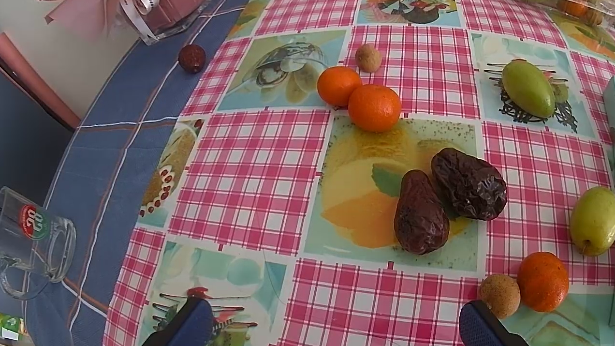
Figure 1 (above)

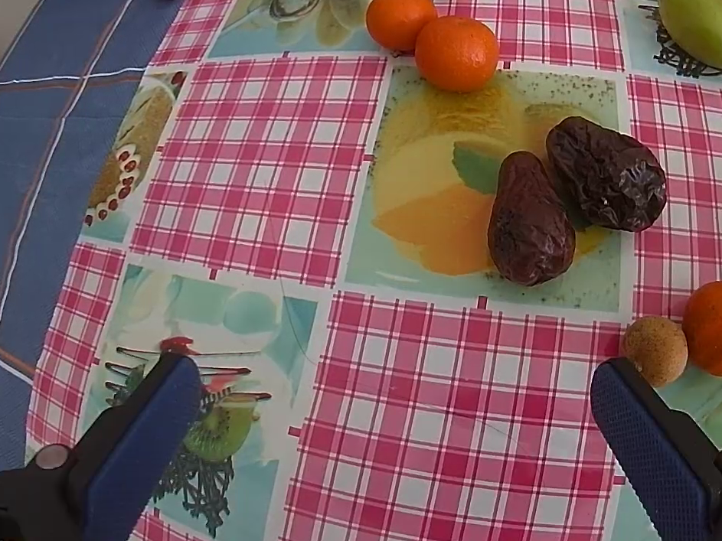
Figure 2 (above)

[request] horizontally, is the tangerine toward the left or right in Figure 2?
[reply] right
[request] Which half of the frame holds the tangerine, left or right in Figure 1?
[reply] right
